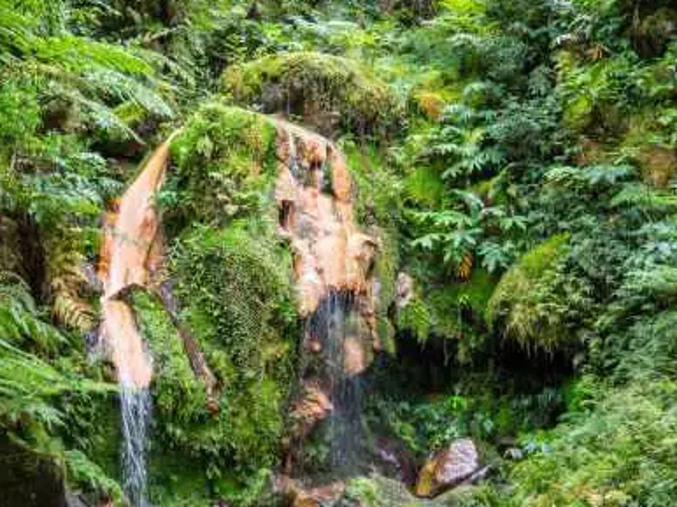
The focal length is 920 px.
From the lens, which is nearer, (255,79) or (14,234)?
(14,234)

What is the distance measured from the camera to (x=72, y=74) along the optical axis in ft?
28.4

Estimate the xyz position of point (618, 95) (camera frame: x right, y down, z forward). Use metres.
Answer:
(3.97, -2.24, 13.70)

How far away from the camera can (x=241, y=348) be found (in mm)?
11666

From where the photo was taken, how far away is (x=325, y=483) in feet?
38.6

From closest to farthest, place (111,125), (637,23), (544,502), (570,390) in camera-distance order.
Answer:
(544,502) < (111,125) < (570,390) < (637,23)

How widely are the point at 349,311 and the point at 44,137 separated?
4.66 meters

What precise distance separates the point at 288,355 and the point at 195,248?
190 cm

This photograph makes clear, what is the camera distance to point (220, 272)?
39.5 ft

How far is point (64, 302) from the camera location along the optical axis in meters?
10.6

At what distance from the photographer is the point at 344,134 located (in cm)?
1534

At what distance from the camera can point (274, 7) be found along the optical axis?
19845 mm

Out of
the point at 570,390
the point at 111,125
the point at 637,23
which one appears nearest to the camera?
the point at 111,125

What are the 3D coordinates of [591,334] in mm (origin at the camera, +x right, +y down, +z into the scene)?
(3114, 1005, 11629)

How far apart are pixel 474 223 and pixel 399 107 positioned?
113 inches

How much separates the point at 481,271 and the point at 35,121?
6966mm

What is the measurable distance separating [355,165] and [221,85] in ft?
10.1

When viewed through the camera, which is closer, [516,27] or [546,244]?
[546,244]

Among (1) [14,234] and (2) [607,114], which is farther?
(2) [607,114]

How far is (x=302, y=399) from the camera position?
11.9 m

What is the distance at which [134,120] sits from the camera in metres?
14.2

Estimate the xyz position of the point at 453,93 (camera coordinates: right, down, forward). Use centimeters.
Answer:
(195, -272, 1619)

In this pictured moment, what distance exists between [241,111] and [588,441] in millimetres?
7156
